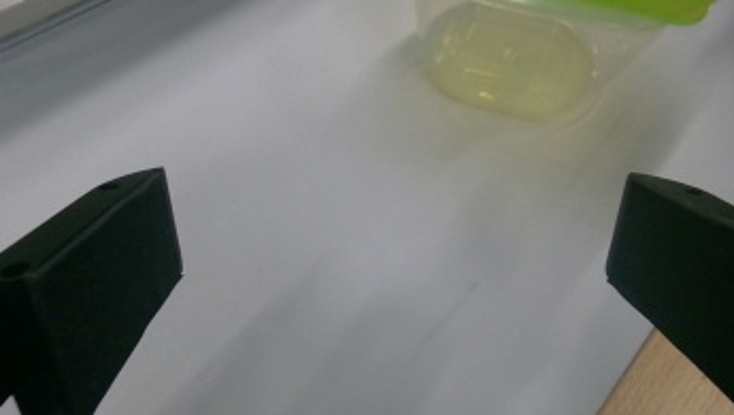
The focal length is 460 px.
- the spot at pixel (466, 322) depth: 13.3 centimeters
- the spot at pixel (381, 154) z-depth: 16.2 centimeters
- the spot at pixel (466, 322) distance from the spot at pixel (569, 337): 2.9 centimeters
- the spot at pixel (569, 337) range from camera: 13.2 centimeters
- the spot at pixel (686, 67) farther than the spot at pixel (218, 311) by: 6.3 centimeters
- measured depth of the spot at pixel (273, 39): 19.0 centimeters
